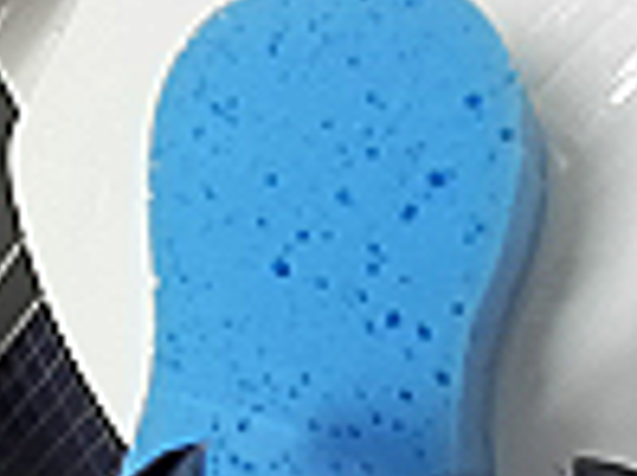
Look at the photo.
- In this picture, how far from the camera is the sponge located at x=350, y=241, in centimetres?
- Its depth is about 14.5 cm.
- How far does the camera sit from the point at x=86, y=196, in centimetres?
- The point at x=86, y=196 sits about 30.3 cm away.
- I want to know how far the point at x=460, y=202 is from the camera. Use centimetres.
- About 13.4 cm from the camera.
- Check whether the point at x=112, y=22 lies at a greater depth than the point at x=299, y=234.
- Yep.
- What's the as-the-crow-flies distance from the sponge located at x=350, y=241 to the point at x=389, y=344, in centimetres?
- 2.7 cm
- What's the distance to the point at x=601, y=427 from the camera position, in centimetres?
- 17.4 cm from the camera.
